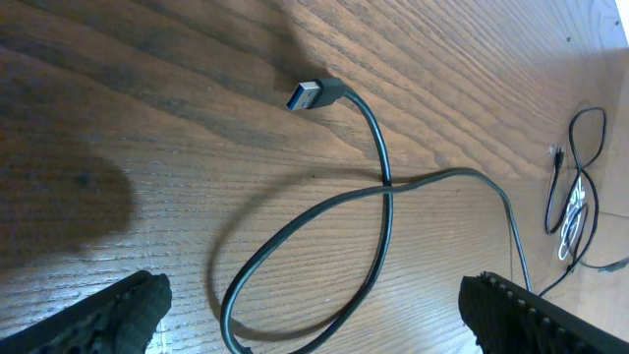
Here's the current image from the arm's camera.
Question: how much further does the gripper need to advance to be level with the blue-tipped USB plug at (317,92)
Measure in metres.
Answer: About 0.072 metres, forward only.

